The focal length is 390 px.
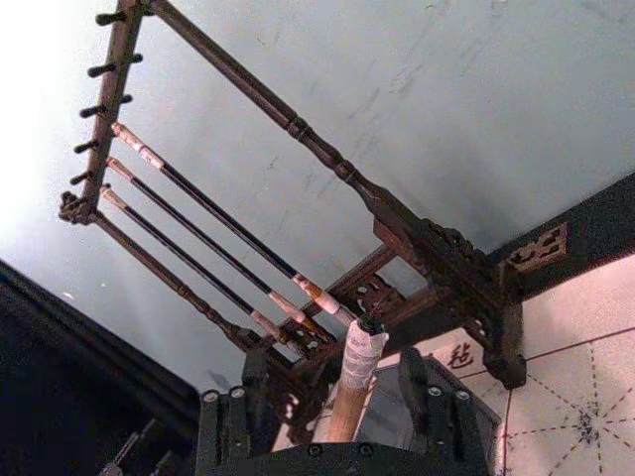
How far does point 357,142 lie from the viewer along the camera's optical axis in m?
0.365

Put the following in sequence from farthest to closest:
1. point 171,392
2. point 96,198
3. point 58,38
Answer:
point 171,392, point 58,38, point 96,198

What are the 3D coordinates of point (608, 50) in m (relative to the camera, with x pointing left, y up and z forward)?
(-0.189, 0.121, 0.249)

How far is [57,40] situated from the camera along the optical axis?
442mm

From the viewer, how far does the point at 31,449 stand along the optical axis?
800mm

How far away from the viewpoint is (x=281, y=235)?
1.605 feet

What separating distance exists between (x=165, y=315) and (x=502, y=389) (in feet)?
2.245

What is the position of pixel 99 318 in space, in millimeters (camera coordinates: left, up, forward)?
(522, -195, 940)

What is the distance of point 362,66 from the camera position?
1.050ft

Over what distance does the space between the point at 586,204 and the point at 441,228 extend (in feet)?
0.402

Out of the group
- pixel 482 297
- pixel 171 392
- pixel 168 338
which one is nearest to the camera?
pixel 482 297

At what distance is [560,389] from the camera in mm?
209

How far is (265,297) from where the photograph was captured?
0.581m

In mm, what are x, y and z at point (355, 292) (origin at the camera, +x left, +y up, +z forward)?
(-33, -43, 316)

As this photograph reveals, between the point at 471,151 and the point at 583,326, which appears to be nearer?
the point at 583,326

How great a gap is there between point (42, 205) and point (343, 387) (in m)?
0.750

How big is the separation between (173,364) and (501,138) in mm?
879

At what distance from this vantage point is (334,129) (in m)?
0.366

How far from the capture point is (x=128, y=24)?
255mm

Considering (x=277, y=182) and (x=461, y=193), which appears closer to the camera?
(x=461, y=193)

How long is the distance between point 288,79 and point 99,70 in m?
0.154

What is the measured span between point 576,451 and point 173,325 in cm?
74.5

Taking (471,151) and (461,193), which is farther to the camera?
(461,193)
